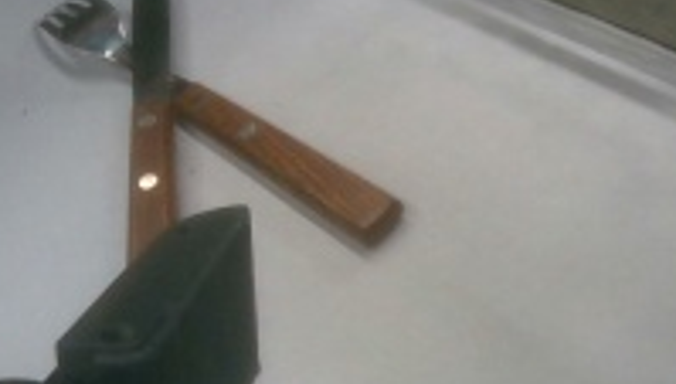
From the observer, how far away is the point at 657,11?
223 mm

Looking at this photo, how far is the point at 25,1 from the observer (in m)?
0.343

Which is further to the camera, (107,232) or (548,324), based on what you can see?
(107,232)

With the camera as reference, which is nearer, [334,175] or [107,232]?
[334,175]

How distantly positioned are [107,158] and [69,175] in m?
0.014

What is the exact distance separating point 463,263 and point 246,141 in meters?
0.083

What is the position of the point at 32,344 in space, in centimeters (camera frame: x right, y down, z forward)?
(-9.0, 4.6, 22.9)

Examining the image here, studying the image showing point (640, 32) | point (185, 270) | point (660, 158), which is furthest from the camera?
point (640, 32)

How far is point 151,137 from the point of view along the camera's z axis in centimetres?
25.2

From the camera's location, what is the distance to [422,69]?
10.13 inches

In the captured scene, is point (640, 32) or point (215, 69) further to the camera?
point (215, 69)

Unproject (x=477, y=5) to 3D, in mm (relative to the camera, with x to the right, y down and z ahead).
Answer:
(52, -69, 270)

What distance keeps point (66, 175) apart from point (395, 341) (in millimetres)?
140

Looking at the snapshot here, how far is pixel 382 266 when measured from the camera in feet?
0.700

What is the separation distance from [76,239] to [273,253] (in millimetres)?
70

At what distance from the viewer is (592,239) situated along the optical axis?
0.201 meters

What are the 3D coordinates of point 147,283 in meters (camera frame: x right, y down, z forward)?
(-0.020, 0.010, 0.081)

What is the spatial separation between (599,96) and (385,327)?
10.2cm

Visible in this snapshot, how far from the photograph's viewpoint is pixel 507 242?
207mm

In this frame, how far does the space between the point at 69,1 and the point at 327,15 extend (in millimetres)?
108

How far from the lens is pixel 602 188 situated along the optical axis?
209 millimetres

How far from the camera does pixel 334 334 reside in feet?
0.670

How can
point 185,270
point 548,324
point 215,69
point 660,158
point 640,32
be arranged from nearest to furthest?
point 185,270 < point 548,324 < point 660,158 < point 640,32 < point 215,69
